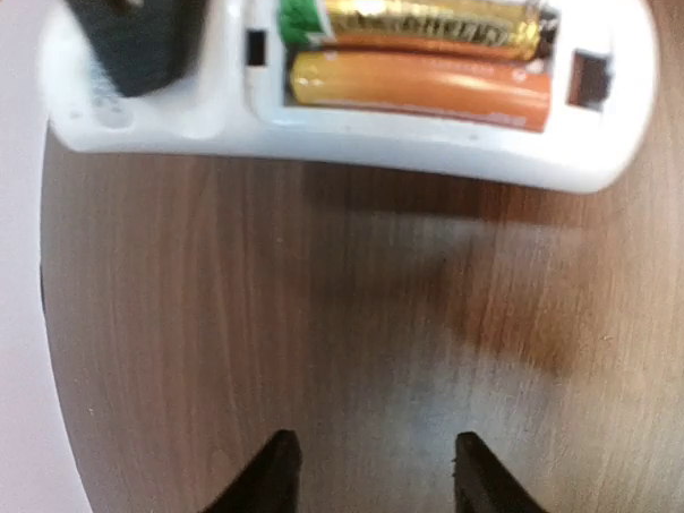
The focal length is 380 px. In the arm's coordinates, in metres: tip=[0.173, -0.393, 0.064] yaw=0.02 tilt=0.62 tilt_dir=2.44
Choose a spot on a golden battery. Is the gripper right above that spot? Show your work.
Golden battery: pixel (430, 16)
Spot straight below the gripper: (446, 380)
Offset right in the image ≈ 0.026 m, after correcting for the viewing angle (in raw pixels, the point is left of the landing spot)
Offset up in the image ≈ 0.092 m
Image right, in the arm's axes = (cos(yaw), sin(yaw)) = (cos(0.02), sin(0.02)) = (1.000, 0.020)
Image up, in the arm's axes = (-sin(yaw), cos(yaw)) = (-0.020, 1.000)
Move = offset right * image right + offset up * image up = 0.026 * (1.000, 0.020) + 0.092 * (-0.020, 1.000) = (0.024, 0.093) m
New position = tip + move = (0.173, -0.393) + (0.024, 0.093) = (0.197, -0.300) m
Distance to move = sqrt(0.024^2 + 0.093^2) = 0.096 m
Lined up (within 0.02 m)? 0.096 >= 0.02, so no
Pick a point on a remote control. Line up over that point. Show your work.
Remote control: pixel (453, 156)
Spot straight below the gripper: (446, 380)
Offset right in the image ≈ 0.024 m
Offset up in the image ≈ 0.071 m
Image right, in the arm's axes = (cos(yaw), sin(yaw)) = (cos(0.02), sin(0.02)) = (1.000, 0.020)
Image up, in the arm's axes = (-sin(yaw), cos(yaw)) = (-0.020, 1.000)
Move = offset right * image right + offset up * image up = 0.024 * (1.000, 0.020) + 0.071 * (-0.020, 1.000) = (0.023, 0.071) m
New position = tip + move = (0.173, -0.393) + (0.023, 0.071) = (0.196, -0.322) m
Distance to move = sqrt(0.023^2 + 0.071^2) = 0.075 m
Lined up to begin with (within 0.02 m)? 0.075 >= 0.02, so no
